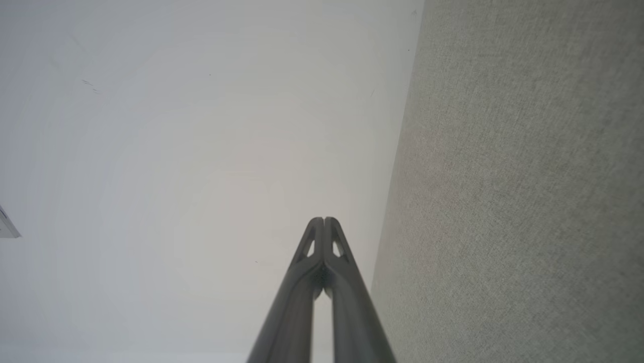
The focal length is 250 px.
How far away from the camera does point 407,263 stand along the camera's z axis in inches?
12.72

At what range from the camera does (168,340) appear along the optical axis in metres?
0.820

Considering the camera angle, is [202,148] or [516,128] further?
[202,148]

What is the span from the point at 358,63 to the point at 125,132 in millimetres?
508

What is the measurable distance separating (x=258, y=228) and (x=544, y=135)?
1.968 ft

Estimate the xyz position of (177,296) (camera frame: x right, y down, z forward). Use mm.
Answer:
(-428, 346, 735)

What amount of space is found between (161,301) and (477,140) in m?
0.904

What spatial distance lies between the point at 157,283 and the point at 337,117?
2.252ft

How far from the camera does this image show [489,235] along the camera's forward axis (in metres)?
0.173

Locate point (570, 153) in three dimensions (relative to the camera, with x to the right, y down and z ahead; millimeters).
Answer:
(124, -14, 119)

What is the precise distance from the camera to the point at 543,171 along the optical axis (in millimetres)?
133

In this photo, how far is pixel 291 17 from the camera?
46.7 centimetres

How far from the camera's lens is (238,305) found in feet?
2.525

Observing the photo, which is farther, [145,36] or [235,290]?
[235,290]

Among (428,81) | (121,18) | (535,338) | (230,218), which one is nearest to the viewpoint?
(535,338)

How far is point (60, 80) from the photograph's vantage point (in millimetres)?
455

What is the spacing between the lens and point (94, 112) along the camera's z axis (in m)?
0.489

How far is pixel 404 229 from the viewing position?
0.343 m

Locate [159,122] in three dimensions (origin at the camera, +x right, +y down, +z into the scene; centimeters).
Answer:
(-33.5, -12.0, 51.1)

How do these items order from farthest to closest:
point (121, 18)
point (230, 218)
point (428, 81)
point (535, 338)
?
point (230, 218)
point (121, 18)
point (428, 81)
point (535, 338)

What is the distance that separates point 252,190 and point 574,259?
1.858ft

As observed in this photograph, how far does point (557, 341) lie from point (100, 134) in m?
0.728
